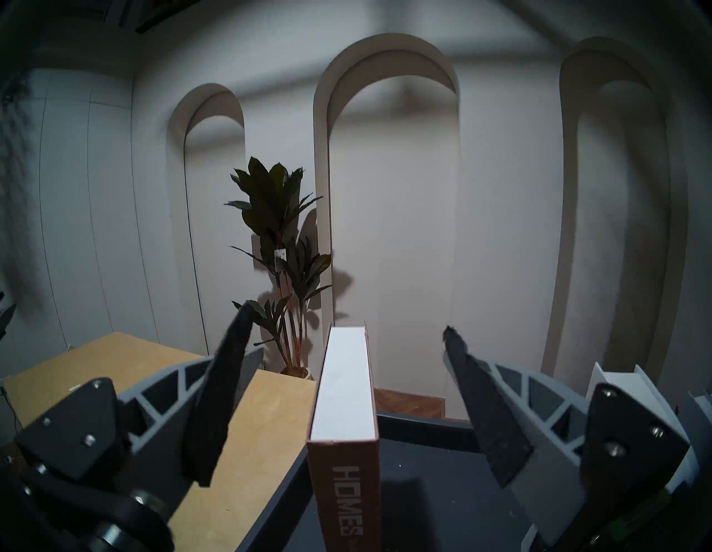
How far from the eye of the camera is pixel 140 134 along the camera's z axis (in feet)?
6.177

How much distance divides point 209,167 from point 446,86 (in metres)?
1.749

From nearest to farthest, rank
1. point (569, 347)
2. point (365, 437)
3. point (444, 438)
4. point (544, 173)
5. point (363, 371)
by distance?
point (365, 437), point (363, 371), point (444, 438), point (544, 173), point (569, 347)

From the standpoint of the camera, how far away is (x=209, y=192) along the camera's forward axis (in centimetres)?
202.4

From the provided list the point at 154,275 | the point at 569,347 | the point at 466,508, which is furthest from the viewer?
the point at 154,275

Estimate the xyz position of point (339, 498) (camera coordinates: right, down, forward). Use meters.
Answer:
(-0.008, 0.135, 0.149)

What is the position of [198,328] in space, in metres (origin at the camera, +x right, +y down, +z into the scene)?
(-1.370, 0.459, 2.307)

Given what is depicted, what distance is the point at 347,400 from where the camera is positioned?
17.4cm

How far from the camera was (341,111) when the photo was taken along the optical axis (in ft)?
5.247

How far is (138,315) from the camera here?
7.002 ft

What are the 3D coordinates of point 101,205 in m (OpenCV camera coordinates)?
(-1.923, -0.543, 1.754)

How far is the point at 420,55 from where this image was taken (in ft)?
4.541

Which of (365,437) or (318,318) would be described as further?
(318,318)

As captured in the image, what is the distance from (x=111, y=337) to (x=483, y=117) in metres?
1.986

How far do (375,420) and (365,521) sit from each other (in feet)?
0.254

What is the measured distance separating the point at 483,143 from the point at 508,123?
0.152m

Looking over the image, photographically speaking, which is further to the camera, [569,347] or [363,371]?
[569,347]

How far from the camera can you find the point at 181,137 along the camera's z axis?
1.961m

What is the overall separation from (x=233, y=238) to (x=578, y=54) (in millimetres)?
2548

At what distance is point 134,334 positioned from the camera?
2096 millimetres

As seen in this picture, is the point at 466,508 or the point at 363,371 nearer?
the point at 363,371

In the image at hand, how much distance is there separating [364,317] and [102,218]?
6.998 ft

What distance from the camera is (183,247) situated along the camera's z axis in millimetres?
2110
